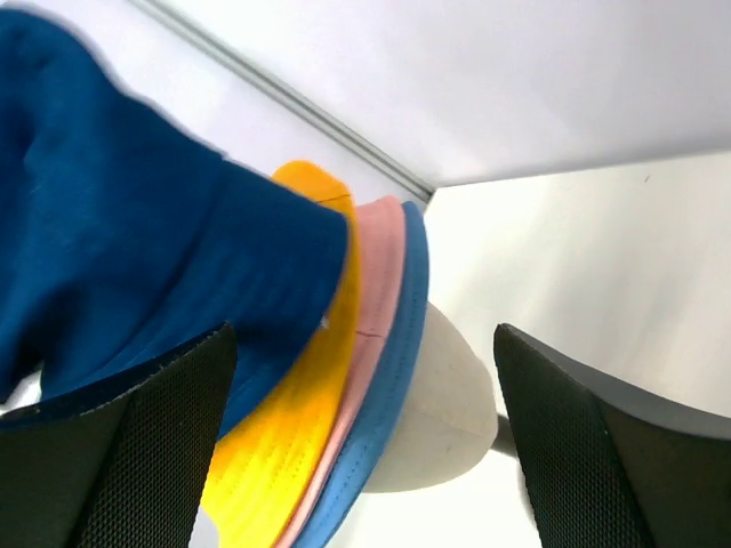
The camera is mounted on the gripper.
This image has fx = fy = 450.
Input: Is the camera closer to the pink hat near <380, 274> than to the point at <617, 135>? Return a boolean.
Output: True
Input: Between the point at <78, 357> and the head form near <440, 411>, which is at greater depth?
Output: head form near <440, 411>
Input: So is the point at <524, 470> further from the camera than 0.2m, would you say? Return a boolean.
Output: False
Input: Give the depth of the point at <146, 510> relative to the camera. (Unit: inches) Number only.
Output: 3.5
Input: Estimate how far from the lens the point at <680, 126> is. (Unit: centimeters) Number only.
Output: 47.7
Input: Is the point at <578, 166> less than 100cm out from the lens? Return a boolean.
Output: True
